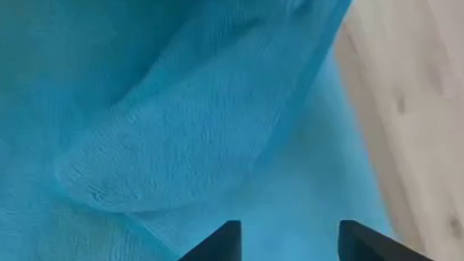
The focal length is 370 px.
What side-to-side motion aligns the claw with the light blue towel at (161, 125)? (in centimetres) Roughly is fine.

left by 5

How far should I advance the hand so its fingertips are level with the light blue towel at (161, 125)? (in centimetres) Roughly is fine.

7

